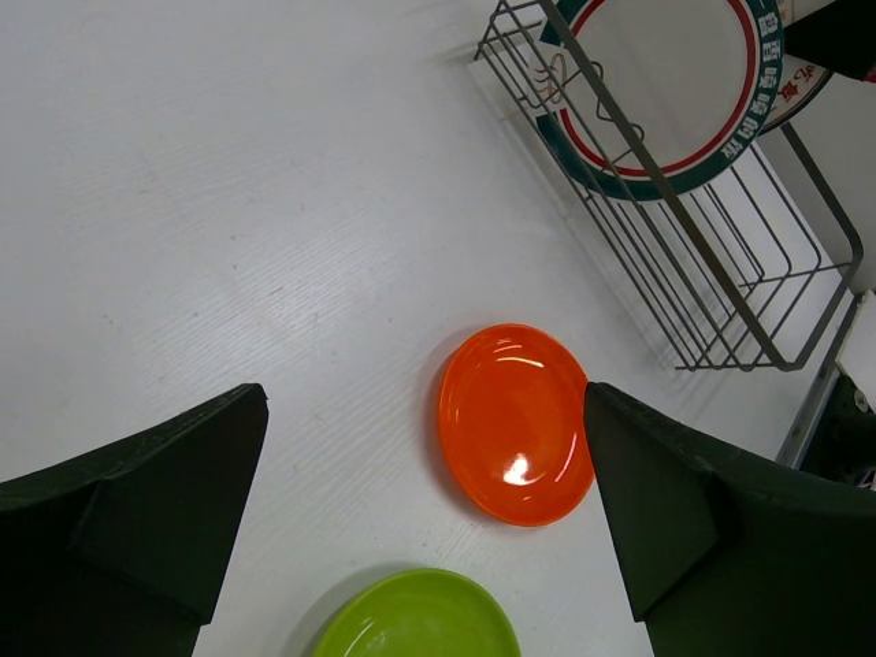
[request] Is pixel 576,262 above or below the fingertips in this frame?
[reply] In the frame, pixel 576,262 is above the fingertips.
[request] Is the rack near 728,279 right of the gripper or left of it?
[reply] Right, that's it.
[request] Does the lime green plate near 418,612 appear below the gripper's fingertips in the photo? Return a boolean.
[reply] True.
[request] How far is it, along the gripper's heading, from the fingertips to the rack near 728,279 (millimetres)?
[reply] Something like 214 millimetres.
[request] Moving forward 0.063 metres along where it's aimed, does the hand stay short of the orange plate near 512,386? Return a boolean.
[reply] True
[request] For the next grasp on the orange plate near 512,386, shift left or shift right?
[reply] The orange plate near 512,386? right.
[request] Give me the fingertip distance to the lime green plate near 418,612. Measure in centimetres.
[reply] That's about 24.2 centimetres.
